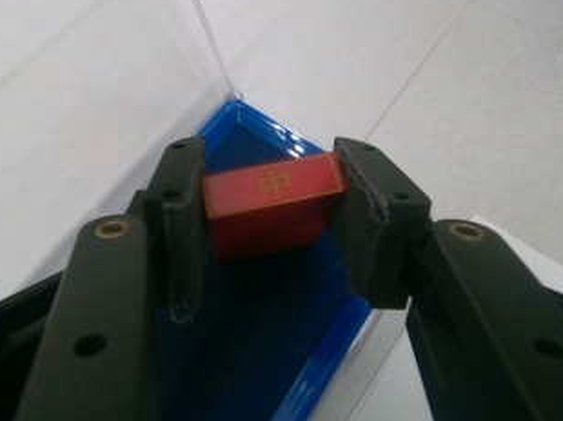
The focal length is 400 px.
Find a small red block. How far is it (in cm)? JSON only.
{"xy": [269, 202], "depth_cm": 9.8}
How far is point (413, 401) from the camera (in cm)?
12.3
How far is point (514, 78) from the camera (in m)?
0.18
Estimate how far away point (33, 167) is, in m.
0.16
